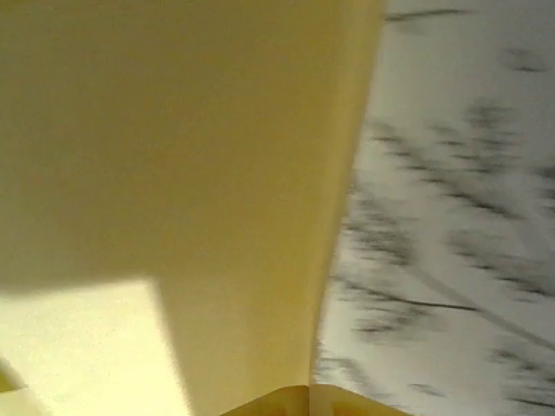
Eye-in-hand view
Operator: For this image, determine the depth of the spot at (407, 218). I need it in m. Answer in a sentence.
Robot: That's 0.090 meters.
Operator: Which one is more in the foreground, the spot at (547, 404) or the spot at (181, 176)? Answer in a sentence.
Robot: The spot at (547, 404) is in front.
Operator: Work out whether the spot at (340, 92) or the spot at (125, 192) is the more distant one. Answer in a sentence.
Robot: I think the spot at (125, 192).
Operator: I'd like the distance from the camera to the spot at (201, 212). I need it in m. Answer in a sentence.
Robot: I'd estimate 0.111 meters.
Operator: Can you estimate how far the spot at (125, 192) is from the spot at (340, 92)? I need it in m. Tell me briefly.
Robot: 0.051 meters
